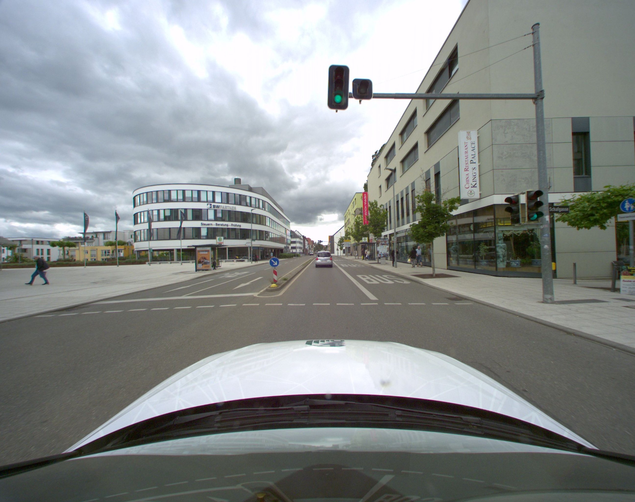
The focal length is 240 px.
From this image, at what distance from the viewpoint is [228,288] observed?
34.9ft

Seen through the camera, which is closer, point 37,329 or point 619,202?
point 37,329

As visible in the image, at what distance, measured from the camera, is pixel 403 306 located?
6.53 m

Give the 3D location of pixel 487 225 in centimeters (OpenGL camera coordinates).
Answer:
(908, 129, -1303)

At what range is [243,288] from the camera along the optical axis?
1041cm

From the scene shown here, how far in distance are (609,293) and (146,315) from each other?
1335 centimetres

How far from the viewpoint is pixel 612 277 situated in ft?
25.1

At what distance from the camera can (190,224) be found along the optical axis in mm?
46487

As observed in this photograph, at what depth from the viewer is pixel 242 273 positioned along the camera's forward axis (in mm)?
19004

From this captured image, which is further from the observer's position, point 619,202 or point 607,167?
point 607,167

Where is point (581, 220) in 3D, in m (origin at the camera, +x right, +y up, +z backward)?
(9.01, 1.00, -8.24)

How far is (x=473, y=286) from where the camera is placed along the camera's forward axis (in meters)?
9.44

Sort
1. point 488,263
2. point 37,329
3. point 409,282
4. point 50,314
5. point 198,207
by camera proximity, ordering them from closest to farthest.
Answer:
point 37,329
point 50,314
point 409,282
point 488,263
point 198,207

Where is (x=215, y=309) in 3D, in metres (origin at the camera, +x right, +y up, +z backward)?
(-2.98, -1.64, -6.64)

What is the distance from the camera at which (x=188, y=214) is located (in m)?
46.7

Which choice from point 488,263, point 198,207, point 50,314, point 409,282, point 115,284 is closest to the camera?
point 50,314

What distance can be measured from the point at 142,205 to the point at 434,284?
56.3 m

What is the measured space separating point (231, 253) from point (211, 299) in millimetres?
51371

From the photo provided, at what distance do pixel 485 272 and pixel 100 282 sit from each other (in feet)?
81.1

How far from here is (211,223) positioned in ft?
156

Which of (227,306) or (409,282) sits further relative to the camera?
(409,282)

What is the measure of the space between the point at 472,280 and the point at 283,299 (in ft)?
28.1

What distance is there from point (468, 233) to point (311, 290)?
11.5 meters
